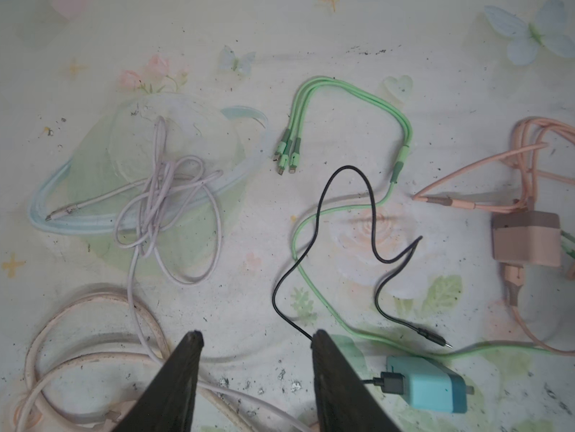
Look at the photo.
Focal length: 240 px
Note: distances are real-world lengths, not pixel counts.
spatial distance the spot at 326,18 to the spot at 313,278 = 0.295 m
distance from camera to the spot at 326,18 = 0.304 m
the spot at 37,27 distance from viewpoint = 0.255 m
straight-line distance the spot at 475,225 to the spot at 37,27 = 0.557 m
